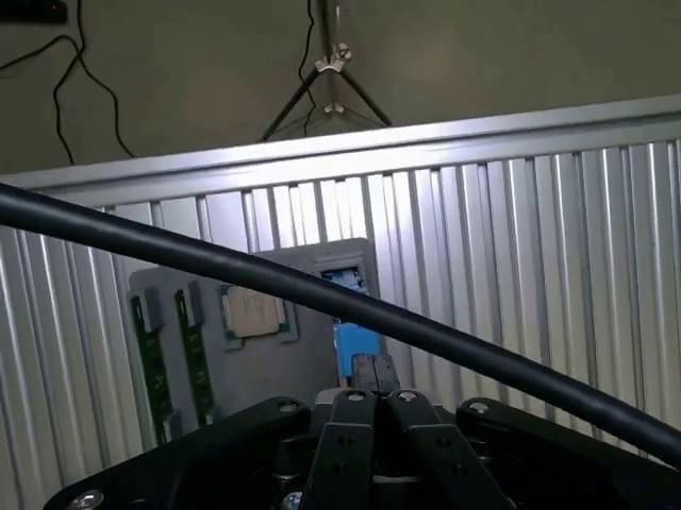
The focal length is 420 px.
**Question:** Estimate how far from the lens the surface at (154, 43) is.
**Answer:** 121.0 cm

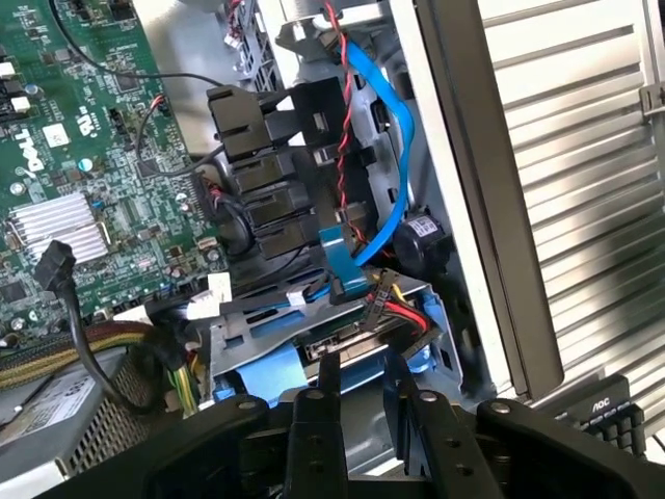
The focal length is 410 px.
**Question:** Estimate how far from the lens the surface at (620, 281) is.
**Answer:** 46.2 cm

